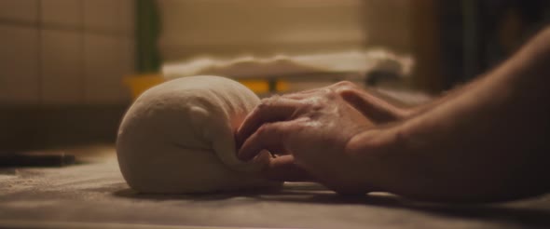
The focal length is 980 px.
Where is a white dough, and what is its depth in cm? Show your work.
Position in the image: (187, 138)
Edges: (116, 147), (266, 153)
Size in the image = √((266 − 116)² + (153 − 147)²) = 150 px
True size ≈ 16.0 cm
Distance = focal length × true size ÷ size in the image = 980 × 16.0 ÷ 150 = 104.5 cm
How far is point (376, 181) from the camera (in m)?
0.962
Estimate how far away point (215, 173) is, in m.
1.053
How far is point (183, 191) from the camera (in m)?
1.062
